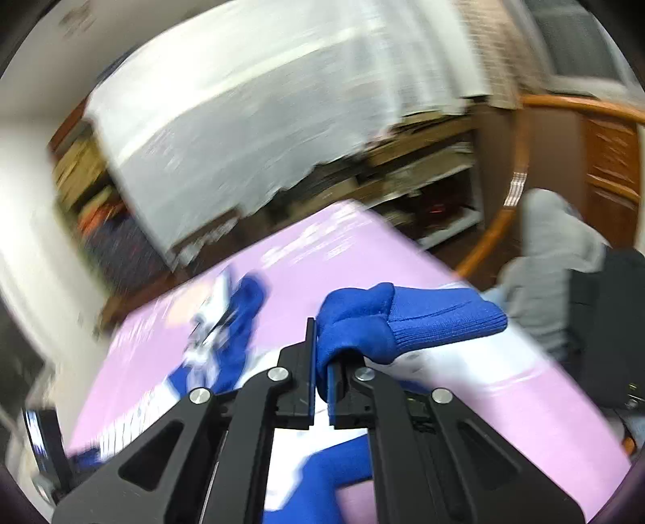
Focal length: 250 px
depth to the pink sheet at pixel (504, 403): 13.4 cm
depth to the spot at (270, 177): 110.7 cm
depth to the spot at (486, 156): 112.9 cm
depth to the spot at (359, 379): 7.3 cm
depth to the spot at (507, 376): 15.0 cm
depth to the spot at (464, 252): 143.7 cm
